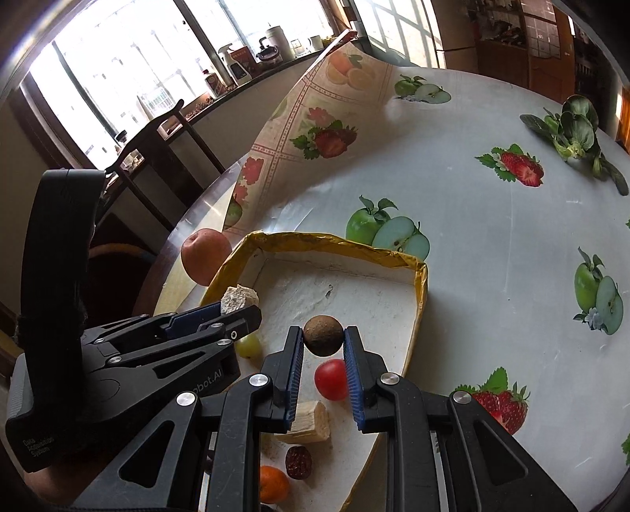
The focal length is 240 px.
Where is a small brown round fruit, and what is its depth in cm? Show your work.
Pixel: (323, 336)
Opposite edges: (323, 315), (323, 357)
Size in the image = 357 − 315 = 42 px
Actual size ≈ 2.1 cm
Depth = focal length × actual size / size in the image = 240 × 2.1 / 42 = 12.0 cm
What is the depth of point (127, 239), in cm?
89.6
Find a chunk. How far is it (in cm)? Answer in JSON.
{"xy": [237, 298], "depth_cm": 17.6}
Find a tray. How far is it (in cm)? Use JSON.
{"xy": [422, 292], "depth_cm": 16.3}
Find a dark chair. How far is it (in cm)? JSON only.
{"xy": [158, 129], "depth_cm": 74.2}
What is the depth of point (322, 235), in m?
0.22
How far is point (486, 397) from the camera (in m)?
0.14
